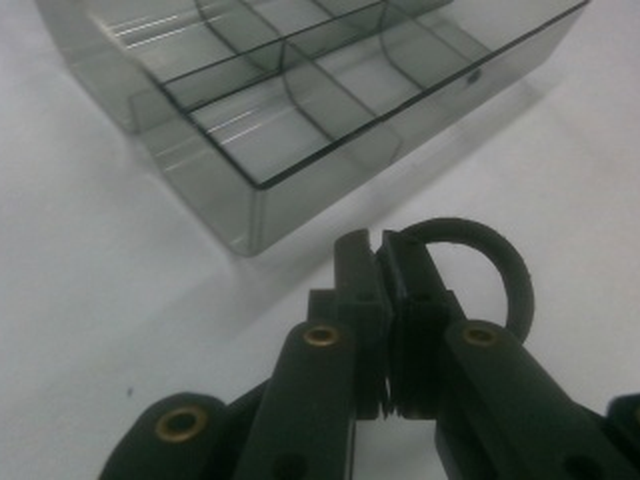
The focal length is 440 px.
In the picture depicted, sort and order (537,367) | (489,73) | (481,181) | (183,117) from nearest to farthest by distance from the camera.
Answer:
(537,367) < (183,117) < (489,73) < (481,181)

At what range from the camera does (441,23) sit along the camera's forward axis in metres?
0.23

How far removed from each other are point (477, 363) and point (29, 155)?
0.15 m

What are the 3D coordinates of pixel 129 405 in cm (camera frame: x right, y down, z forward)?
(-4.9, 4.3, 11.3)

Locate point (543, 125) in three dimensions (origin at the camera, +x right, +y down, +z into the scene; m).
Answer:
(0.108, -0.055, 0.205)

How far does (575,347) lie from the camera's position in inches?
5.73

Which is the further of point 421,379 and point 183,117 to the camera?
point 183,117

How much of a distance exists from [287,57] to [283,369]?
0.13 m

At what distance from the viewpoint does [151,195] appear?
0.479 feet

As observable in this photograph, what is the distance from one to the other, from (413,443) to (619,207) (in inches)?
5.62

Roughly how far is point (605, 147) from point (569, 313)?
10.1 cm

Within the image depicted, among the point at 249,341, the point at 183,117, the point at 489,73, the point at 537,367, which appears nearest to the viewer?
the point at 537,367

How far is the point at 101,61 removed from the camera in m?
0.13

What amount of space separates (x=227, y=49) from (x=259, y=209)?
0.361ft

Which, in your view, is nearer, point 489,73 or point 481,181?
point 489,73

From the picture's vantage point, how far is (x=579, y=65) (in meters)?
0.24

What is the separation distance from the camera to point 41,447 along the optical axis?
10.6 centimetres

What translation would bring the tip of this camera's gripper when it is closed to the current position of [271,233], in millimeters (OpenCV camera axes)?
(-27, -10, 11)

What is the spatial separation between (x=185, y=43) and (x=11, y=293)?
0.386 feet

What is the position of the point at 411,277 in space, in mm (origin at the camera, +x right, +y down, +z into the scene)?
(18, 7, 83)

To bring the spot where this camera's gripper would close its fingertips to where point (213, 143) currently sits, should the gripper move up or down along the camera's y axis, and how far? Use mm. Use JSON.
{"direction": "up", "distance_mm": 30}

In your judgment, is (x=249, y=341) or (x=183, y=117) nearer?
(x=183, y=117)

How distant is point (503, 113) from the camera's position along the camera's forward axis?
20.4 centimetres

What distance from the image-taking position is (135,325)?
0.12 m

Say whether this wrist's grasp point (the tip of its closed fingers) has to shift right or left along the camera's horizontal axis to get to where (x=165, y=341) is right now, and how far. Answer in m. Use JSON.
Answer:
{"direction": "left", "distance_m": 0.057}

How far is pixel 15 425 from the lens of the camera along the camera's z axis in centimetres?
10.7

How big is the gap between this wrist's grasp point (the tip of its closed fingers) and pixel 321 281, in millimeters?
31
